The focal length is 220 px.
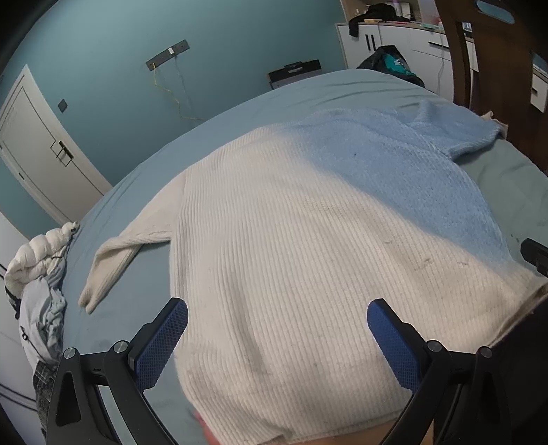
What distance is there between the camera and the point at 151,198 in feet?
1.807

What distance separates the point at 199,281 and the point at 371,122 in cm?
48.8

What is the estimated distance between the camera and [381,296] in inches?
8.41

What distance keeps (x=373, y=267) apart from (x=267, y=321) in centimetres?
14.5

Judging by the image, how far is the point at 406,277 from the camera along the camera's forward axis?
0.691 feet

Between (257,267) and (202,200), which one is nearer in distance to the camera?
(257,267)

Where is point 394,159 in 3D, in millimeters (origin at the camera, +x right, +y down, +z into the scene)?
(220, -118, 340)

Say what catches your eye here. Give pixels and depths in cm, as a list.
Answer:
- cream sleeve (114, 260): 41.3 cm

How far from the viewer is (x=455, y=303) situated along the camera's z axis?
16.6cm

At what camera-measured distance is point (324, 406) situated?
0.159m

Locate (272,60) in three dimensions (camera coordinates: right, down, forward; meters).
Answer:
(-0.019, -1.269, 1.325)

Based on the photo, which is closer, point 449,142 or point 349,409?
point 349,409

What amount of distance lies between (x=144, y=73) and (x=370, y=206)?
175.2 centimetres

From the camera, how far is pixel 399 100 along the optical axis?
0.490 meters

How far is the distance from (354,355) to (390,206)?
8.36 inches

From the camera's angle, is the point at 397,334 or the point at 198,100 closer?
the point at 397,334

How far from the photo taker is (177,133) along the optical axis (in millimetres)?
1503

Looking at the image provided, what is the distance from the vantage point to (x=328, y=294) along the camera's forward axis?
0.787 ft
